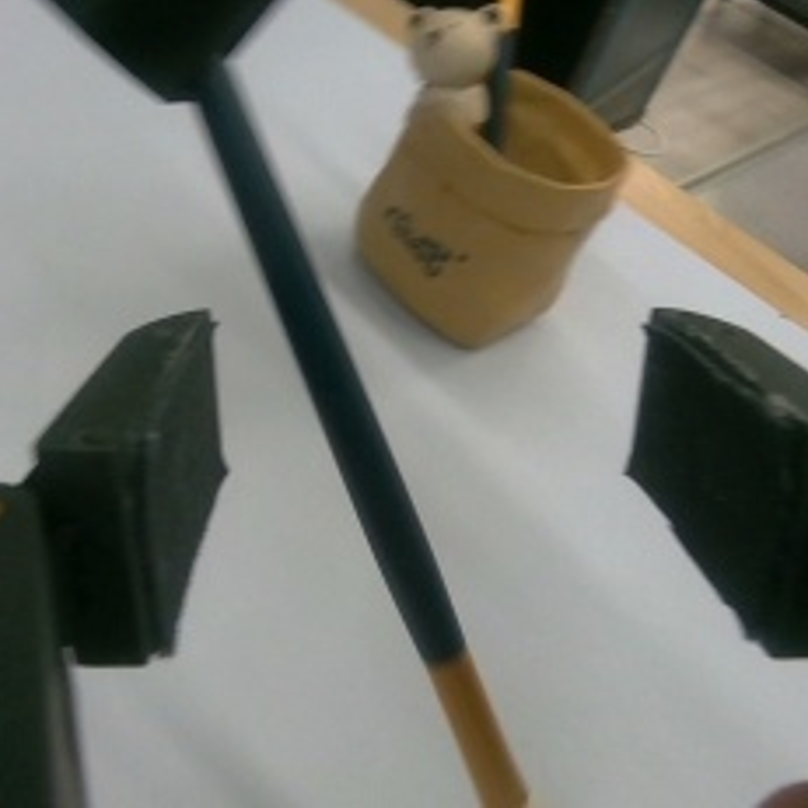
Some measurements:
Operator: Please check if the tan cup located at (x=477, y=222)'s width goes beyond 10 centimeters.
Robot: No
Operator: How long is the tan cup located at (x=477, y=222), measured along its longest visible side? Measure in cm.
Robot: Approx. 10.0 centimeters
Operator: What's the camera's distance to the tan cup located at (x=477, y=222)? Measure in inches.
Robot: Approx. 9.9 inches
